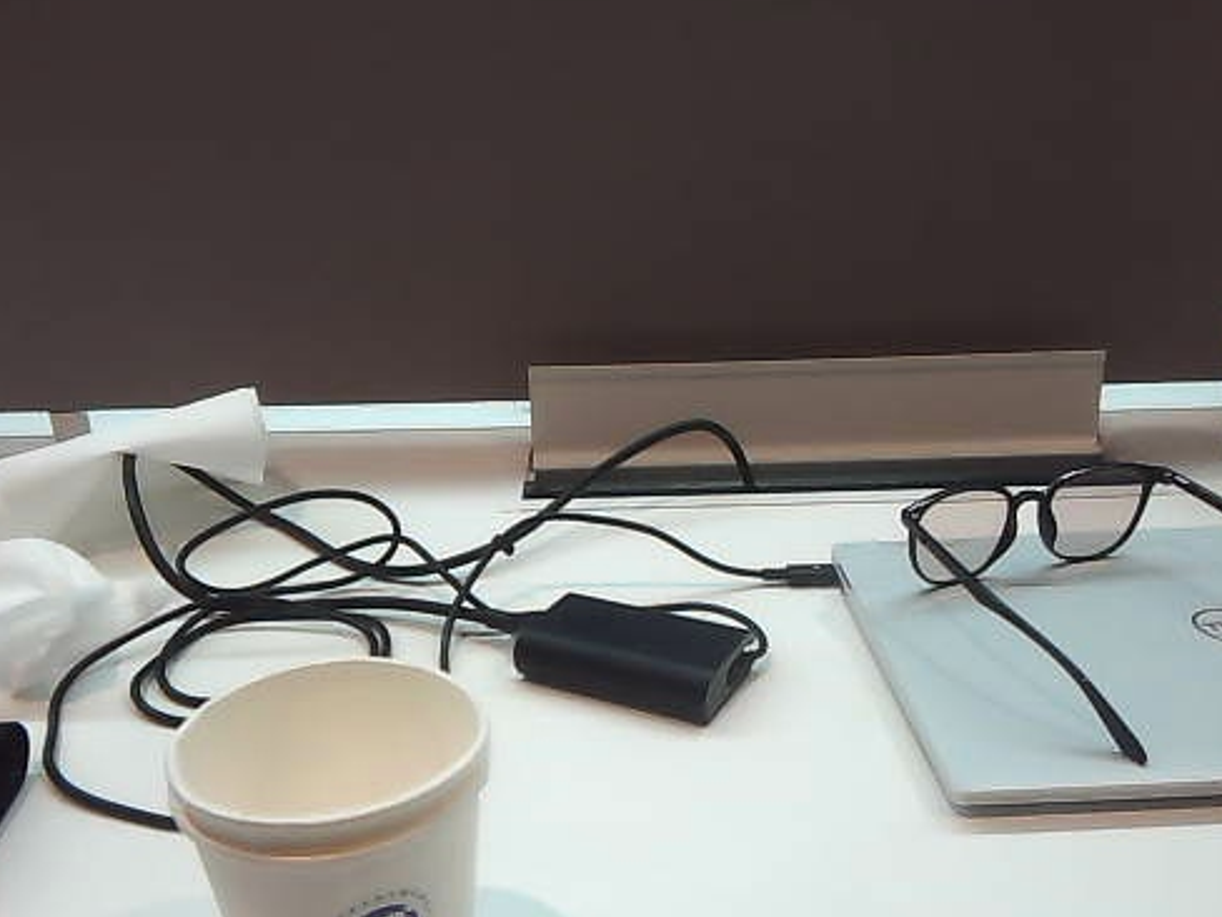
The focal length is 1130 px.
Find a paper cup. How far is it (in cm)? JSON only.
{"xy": [331, 858], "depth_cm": 24.7}
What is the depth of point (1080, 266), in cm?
73.8
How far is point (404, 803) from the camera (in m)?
0.249
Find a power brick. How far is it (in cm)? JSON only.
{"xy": [634, 657], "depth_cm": 45.6}
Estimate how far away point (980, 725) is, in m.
0.421
